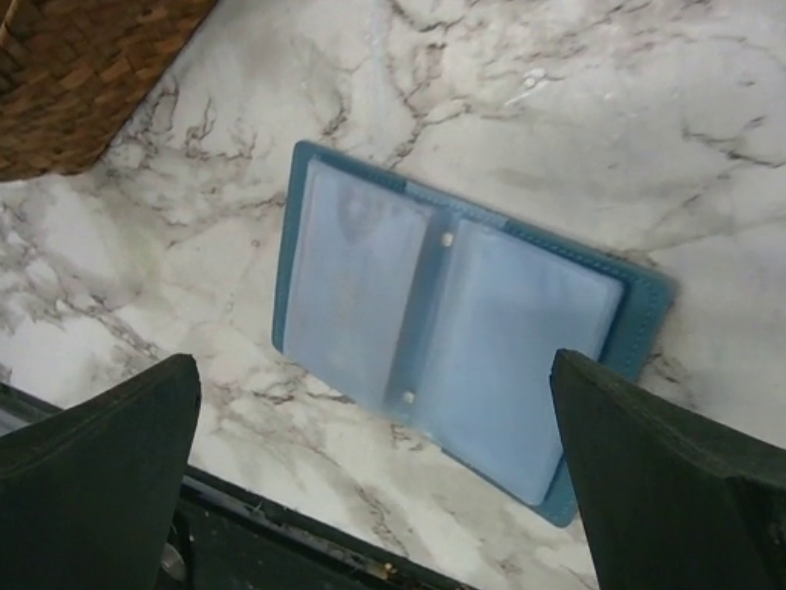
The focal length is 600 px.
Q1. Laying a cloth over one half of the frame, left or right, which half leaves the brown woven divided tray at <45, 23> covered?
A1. left

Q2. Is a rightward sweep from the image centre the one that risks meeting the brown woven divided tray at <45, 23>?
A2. no

